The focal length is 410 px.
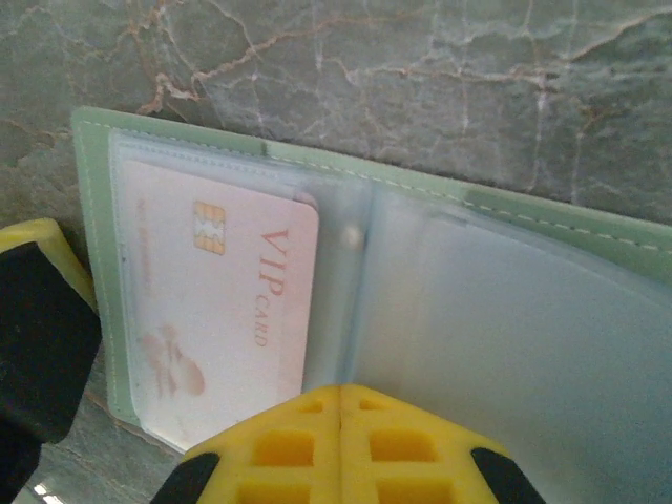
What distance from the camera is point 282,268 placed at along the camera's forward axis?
0.10 metres

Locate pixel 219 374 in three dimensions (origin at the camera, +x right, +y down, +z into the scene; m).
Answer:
(-0.034, 0.035, 0.115)

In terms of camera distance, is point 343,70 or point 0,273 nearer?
point 343,70

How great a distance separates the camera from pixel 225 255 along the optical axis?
0.10m

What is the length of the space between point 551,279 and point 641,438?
3.2cm

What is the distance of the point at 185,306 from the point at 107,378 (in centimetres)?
6.0

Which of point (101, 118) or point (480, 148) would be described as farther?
point (101, 118)

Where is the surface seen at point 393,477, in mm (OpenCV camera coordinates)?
(8, 33, 58)

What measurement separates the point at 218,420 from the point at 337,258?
0.223ft

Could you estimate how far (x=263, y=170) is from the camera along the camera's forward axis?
0.09 meters

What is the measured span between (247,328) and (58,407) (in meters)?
0.06

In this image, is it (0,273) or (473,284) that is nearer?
(473,284)

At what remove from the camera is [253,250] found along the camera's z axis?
3.84 inches

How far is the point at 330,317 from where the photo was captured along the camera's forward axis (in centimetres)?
9.5

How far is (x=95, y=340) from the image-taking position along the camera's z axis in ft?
0.43

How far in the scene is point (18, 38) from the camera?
0.406 feet

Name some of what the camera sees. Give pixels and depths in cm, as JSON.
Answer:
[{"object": "pale pink credit card", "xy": [226, 305], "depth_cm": 10.6}, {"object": "card holder", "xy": [95, 200], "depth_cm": 12.3}]

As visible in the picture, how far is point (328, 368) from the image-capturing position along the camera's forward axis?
9.9 cm
